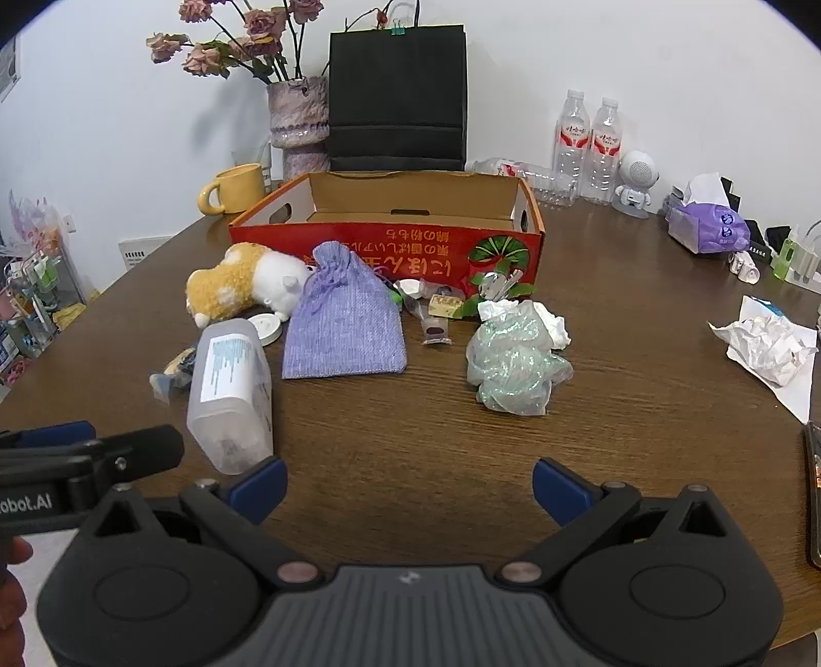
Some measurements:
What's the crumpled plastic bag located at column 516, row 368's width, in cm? About 5.9 centimeters.
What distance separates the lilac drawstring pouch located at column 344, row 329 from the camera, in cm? It's roughly 29.3 centimeters from the lens.
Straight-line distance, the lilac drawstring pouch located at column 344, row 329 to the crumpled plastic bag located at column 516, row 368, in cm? Approximately 13.5 centimeters.
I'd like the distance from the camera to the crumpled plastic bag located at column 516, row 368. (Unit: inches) Roughly 9.2 inches.
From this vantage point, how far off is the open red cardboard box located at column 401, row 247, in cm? 35.4 centimeters.
